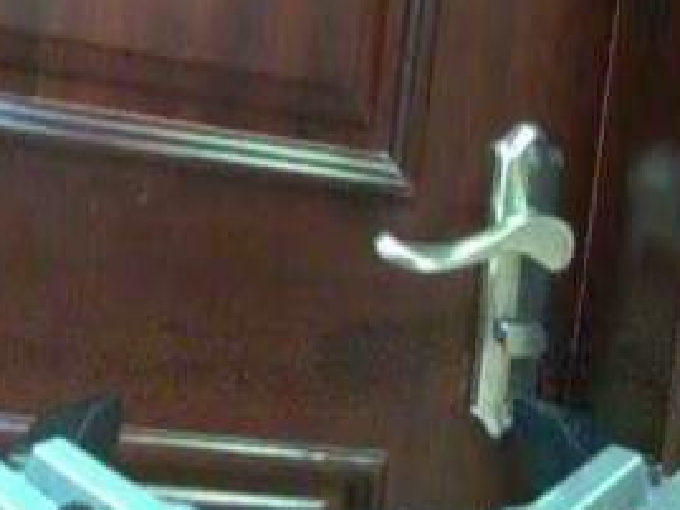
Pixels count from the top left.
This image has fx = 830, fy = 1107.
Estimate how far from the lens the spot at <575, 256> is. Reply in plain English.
From the lens, the spot at <575, 256> is about 51.0 centimeters away.
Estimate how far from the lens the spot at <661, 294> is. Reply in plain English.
From the lens, the spot at <661, 294> is about 45.6 centimeters away.
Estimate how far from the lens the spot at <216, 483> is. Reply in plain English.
From the lens, the spot at <216, 483> is about 49.2 centimeters away.
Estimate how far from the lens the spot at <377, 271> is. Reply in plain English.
From the lens, the spot at <377, 271> is about 49.4 centimeters away.
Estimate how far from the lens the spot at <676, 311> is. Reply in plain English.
From the lens, the spot at <676, 311> is about 44.6 centimeters away.
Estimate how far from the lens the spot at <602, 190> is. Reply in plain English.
From the lens, the spot at <602, 190> is about 50.2 centimeters away.
